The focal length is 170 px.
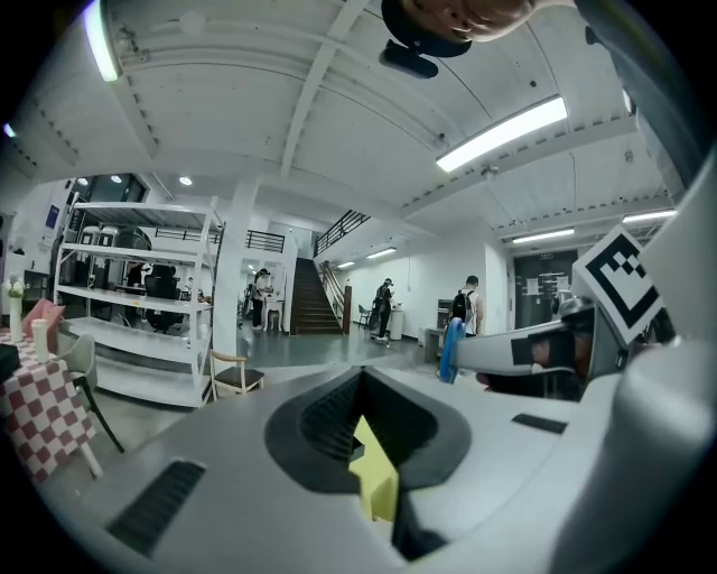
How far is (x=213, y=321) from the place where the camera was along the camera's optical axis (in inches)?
54.82

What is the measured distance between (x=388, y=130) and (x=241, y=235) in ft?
6.20

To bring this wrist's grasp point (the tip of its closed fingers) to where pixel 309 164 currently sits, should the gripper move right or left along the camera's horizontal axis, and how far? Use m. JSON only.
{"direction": "left", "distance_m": 0.632}

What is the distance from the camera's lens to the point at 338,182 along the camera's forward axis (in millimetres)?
2187

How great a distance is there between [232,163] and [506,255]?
227.13 inches

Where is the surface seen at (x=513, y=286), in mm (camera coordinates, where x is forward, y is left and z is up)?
(3792, -4389, -42)

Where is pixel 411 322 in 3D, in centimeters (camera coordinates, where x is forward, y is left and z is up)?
(382.4, -124.4, -88.5)

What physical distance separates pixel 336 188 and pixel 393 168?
0.83 meters

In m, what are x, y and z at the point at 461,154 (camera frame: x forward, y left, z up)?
(1.071, -0.854, 1.099)

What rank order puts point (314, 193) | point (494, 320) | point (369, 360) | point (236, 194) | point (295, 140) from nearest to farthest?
1. point (295, 140)
2. point (236, 194)
3. point (314, 193)
4. point (369, 360)
5. point (494, 320)

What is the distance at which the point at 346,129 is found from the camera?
51.76 inches

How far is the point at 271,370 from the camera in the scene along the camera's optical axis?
5.688 feet

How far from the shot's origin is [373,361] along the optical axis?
7.967ft

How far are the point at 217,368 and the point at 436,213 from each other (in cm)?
383.2

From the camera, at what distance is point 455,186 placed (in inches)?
73.38

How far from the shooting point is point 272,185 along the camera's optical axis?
1848 mm

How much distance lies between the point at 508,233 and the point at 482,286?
144.5 cm

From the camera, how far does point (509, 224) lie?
2624 millimetres

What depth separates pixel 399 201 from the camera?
2558 mm

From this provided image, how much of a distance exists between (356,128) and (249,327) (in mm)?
4140

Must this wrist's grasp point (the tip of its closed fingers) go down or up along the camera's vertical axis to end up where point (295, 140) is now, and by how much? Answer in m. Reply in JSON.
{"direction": "up", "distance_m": 1.477}

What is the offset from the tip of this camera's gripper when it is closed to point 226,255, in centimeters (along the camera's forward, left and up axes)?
(139.3, 140.9, 37.1)

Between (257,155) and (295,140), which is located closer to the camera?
(295,140)

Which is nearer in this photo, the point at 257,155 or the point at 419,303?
the point at 257,155

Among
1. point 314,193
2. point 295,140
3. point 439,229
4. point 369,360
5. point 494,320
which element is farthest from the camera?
point 439,229

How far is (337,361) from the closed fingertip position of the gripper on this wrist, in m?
2.37

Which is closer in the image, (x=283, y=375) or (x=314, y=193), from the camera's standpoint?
(x=283, y=375)
